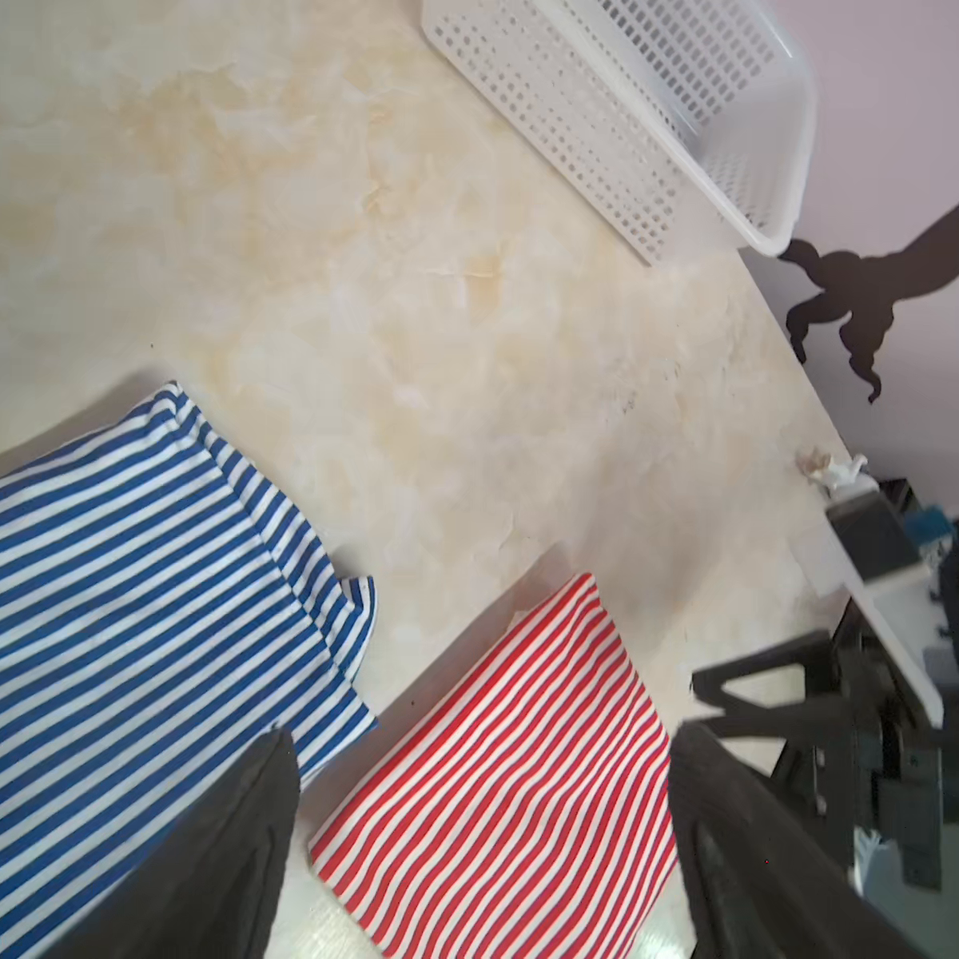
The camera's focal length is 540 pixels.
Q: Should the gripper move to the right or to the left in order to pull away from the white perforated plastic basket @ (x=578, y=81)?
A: left
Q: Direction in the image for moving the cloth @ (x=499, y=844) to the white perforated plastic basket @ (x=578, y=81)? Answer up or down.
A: up
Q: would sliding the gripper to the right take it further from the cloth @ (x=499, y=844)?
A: no
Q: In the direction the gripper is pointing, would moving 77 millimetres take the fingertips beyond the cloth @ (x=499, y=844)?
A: no
